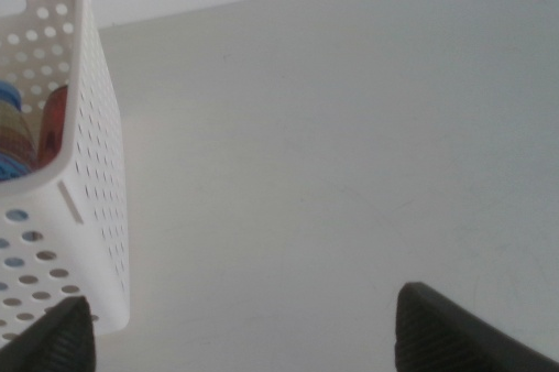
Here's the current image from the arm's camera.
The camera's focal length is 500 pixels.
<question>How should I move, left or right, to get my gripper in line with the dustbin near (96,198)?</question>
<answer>left</answer>
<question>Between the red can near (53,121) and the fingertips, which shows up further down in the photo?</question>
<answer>the fingertips</answer>
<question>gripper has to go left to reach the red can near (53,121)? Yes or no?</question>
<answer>yes</answer>
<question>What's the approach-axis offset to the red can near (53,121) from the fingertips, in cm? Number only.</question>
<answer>27.5</answer>
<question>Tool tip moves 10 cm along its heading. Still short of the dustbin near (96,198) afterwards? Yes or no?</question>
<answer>yes</answer>
